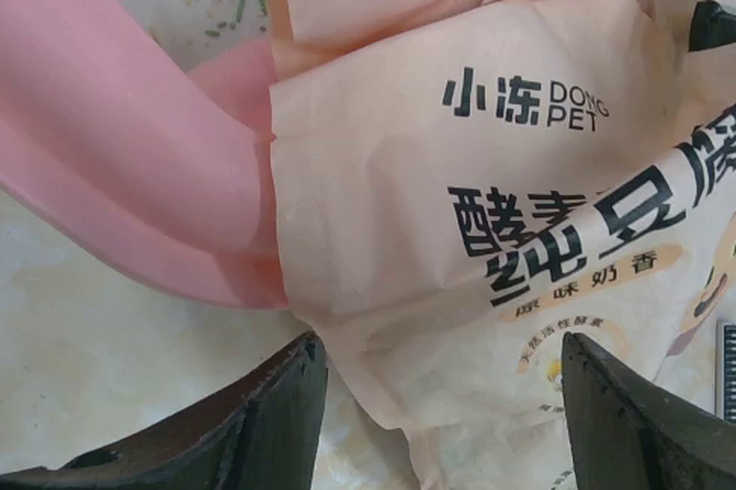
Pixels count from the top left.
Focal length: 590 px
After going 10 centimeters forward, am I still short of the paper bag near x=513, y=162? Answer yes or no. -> no
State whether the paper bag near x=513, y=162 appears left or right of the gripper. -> right
